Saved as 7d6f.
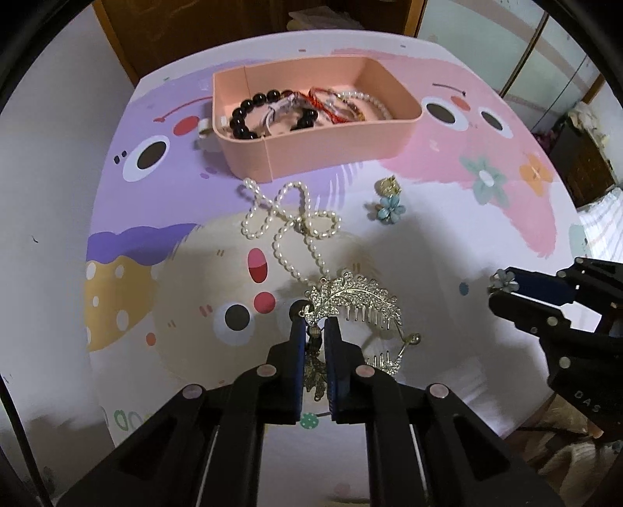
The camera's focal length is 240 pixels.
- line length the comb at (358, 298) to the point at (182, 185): 17.8 cm
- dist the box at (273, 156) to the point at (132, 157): 19.1 cm
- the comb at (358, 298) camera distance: 13.5 cm
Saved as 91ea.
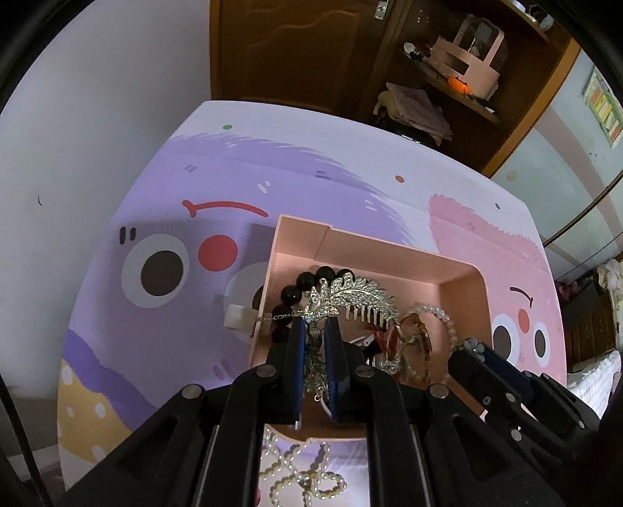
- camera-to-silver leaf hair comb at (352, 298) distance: 12.8 cm
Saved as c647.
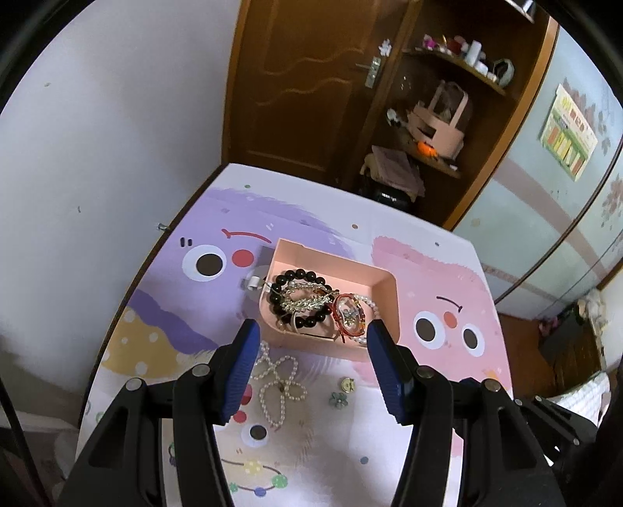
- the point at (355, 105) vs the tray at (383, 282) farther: the point at (355, 105)
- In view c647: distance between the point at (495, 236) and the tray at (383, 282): 97.3 cm
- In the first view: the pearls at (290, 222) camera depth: 17.3 cm
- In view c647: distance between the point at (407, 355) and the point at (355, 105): 142.3 cm
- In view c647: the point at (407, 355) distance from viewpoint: 8.6 cm
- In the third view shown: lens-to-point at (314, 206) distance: 46.7 cm
